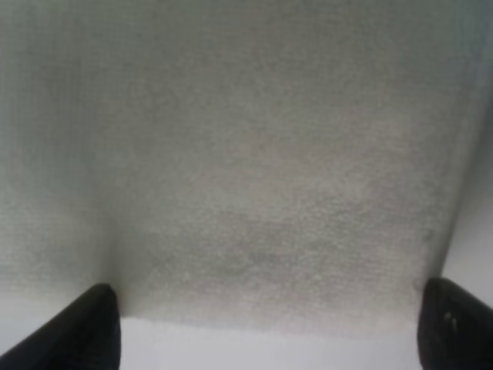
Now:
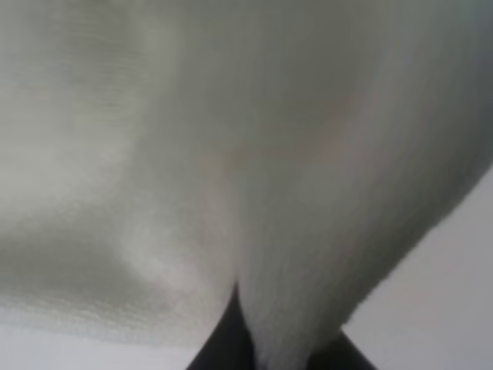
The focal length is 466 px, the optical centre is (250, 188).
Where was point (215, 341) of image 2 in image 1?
on the gripper
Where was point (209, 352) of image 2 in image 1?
on the gripper
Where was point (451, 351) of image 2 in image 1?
out of view
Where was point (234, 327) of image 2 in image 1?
on the gripper
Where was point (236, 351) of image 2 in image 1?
on the gripper
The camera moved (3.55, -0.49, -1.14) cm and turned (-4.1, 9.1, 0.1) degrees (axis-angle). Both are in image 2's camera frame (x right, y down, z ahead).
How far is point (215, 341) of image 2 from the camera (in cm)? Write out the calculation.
Same point in image 1: it moves with the camera, so can't triangulate
Estimated depth ≈ 9.0 cm
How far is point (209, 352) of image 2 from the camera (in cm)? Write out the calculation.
Same point in image 1: it moves with the camera, so can't triangulate
Estimated depth ≈ 8.6 cm
